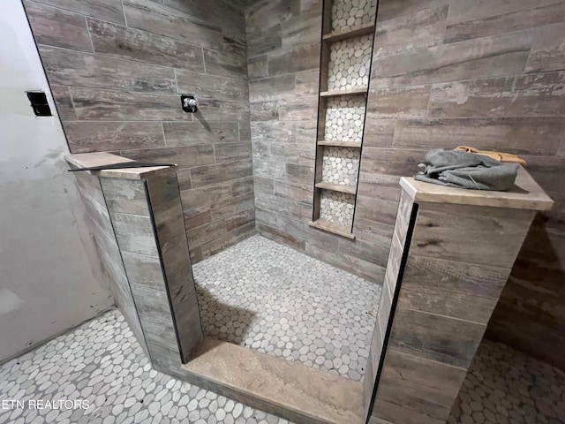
Estimate the camera's range to the folded gray towel. [inches]
29.1

Let me check the distance from the spot at 481,278 to the folded gray towel at 467,170. [inches]
12.4

I need the actual distance from the light wood ledge top at 483,198 to the spot at 459,240, not the on-screen one. [inches]
5.2

Let me know the depth of the light wood ledge top at 483,198. [inches]
26.7

Estimate depth: the spot at 459,240. [inches]
28.9

Find the distance between the spot at 481,278 and the camera. [inches]
29.3

How far is the spot at 484,247 away from the spot at 511,241 in inches?
2.5

how far away is the spot at 484,247 from the camera in this shot
[inches]
28.3

